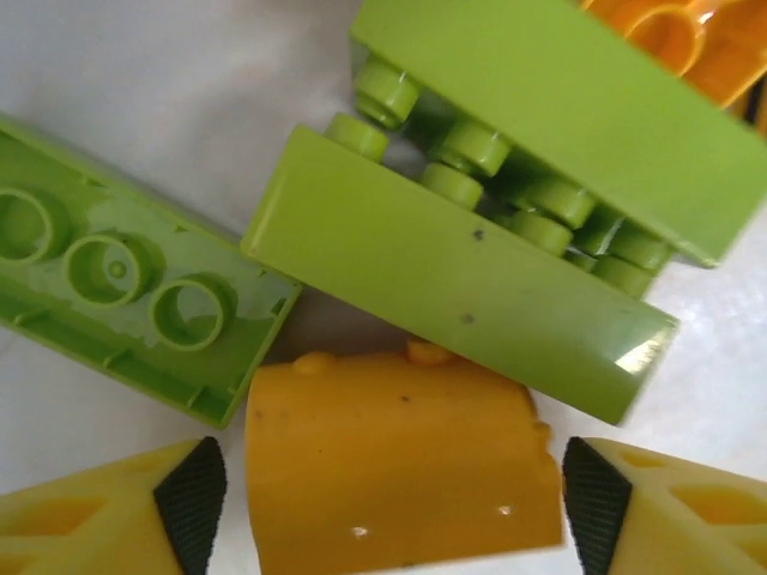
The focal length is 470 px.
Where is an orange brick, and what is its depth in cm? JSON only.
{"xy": [402, 461], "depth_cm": 7.1}
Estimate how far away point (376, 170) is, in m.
0.06
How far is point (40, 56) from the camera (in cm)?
8.5
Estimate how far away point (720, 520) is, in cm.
7.1
